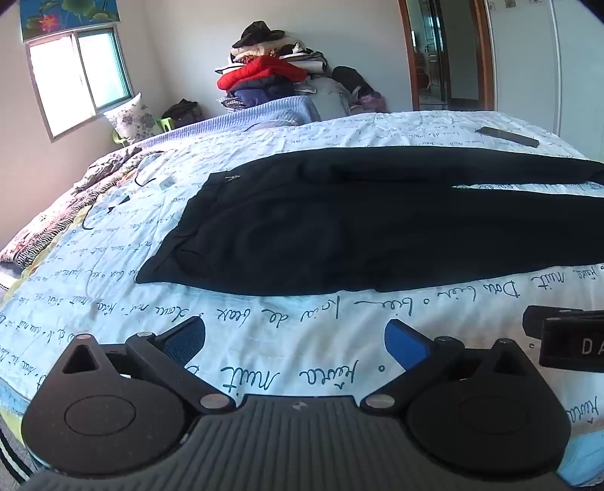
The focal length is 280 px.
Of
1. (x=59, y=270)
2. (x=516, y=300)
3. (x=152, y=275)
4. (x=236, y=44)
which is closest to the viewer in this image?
(x=516, y=300)

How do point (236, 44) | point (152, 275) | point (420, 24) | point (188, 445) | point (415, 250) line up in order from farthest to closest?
point (420, 24) > point (236, 44) > point (152, 275) > point (415, 250) > point (188, 445)

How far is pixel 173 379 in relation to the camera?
6.9 centimetres

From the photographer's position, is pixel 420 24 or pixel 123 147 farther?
pixel 420 24

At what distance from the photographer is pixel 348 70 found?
214.9 centimetres

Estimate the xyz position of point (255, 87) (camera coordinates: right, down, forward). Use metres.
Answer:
(-0.343, -1.266, 1.904)

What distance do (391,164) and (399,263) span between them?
0.205m

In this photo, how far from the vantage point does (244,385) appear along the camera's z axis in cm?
19.0

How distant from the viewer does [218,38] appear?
2.173 m

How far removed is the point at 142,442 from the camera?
0.041 m

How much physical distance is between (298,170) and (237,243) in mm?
166

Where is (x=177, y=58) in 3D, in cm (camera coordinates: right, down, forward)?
(-134.5, -212.9, 236.4)

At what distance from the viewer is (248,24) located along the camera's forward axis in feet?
6.704

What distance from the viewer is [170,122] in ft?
7.273

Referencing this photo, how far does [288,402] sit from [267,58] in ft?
7.579

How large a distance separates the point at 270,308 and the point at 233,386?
0.082m

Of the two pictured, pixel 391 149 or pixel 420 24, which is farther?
pixel 420 24

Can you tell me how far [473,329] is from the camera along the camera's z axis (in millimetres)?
186

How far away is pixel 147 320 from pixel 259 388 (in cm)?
16.0

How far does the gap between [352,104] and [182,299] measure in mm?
2365

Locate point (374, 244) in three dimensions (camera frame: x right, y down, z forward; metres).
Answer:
(0.079, -0.007, 0.291)

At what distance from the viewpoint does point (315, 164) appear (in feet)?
1.418
